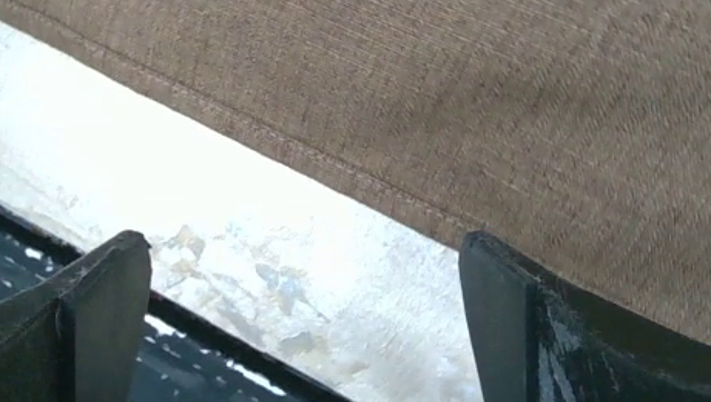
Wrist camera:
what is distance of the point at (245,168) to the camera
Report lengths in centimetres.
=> 21.9 centimetres
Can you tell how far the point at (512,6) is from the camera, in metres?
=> 0.180 metres
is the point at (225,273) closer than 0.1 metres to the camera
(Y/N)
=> N
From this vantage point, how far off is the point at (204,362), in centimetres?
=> 24.3 centimetres
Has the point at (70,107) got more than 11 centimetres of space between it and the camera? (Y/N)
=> Y
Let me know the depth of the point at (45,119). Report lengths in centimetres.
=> 23.9 centimetres
